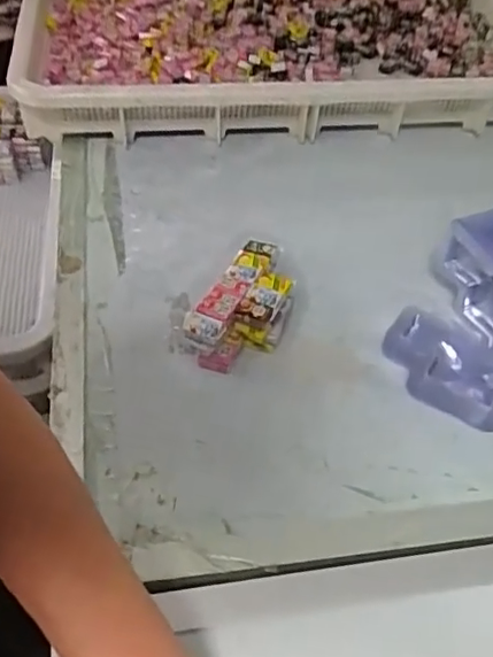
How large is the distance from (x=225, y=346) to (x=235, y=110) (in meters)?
0.327

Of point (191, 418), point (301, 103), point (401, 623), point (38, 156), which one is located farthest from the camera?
point (38, 156)

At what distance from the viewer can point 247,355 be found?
0.509m

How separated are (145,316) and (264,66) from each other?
1.170 ft

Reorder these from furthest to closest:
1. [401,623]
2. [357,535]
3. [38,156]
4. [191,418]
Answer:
[38,156] > [191,418] > [357,535] > [401,623]

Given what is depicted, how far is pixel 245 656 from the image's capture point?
0.345m

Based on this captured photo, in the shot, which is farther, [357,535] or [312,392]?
[312,392]

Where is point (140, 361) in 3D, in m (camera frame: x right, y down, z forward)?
(-0.084, 0.027, 0.509)

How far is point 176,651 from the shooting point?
29.4 centimetres

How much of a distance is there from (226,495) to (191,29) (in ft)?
2.177

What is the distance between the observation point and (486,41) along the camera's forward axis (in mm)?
877

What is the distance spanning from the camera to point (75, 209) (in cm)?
65.6

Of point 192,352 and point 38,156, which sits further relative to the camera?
point 38,156

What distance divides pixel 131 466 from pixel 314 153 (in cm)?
44.4

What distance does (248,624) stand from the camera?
0.359 m

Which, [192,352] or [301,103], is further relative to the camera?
[301,103]

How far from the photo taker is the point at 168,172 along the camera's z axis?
0.705 metres

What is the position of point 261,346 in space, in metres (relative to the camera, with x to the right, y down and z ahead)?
(0.012, 0.015, 0.504)

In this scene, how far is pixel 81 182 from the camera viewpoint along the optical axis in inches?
27.26

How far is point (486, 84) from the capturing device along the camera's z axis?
724 mm

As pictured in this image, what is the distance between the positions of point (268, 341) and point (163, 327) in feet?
0.294

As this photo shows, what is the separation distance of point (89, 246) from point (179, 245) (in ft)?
0.275

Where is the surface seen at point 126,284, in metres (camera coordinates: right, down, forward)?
(-0.105, -0.038, 0.572)
